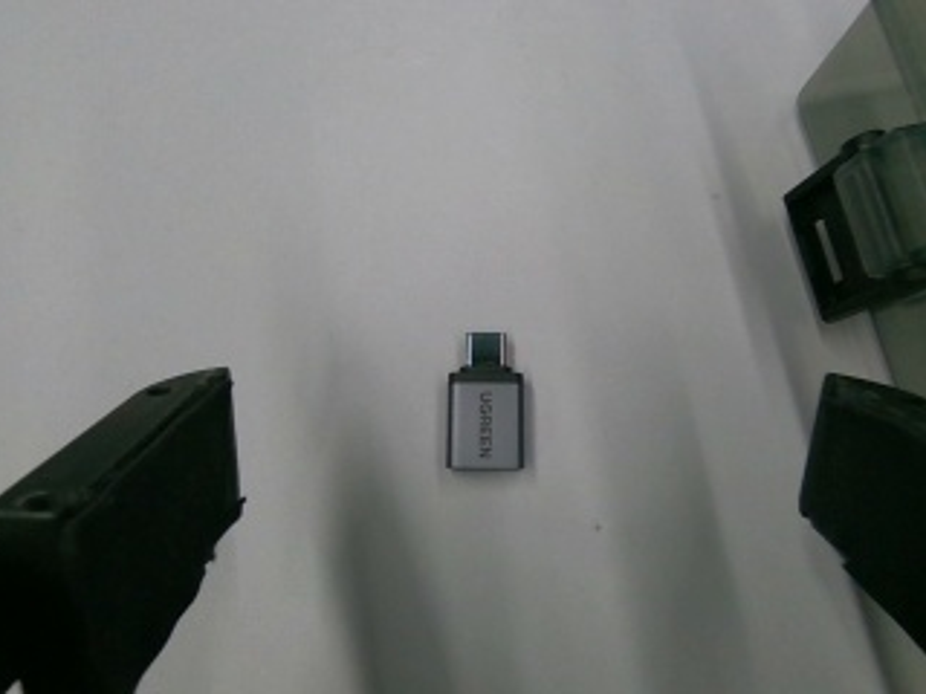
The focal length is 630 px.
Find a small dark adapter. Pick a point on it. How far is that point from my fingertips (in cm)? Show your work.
Where the fingertips would meet: at (506, 383), depth ≈ 11.2 cm
Small dark adapter: at (484, 386), depth ≈ 11.9 cm
Ahead = object depth - fingertip depth = 11.9 - 11.2 = 0.7 cm
Right of the fingertips ≈ -0.3 cm
Down from the fingertips ≈ 0.1 cm
Total distance = √(ahead² + right² + down²) = √(0.7² + (-0.3)² + 0.1²) = 0.8 cm
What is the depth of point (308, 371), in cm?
12.8
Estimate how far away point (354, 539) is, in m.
0.12
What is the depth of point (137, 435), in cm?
6.8
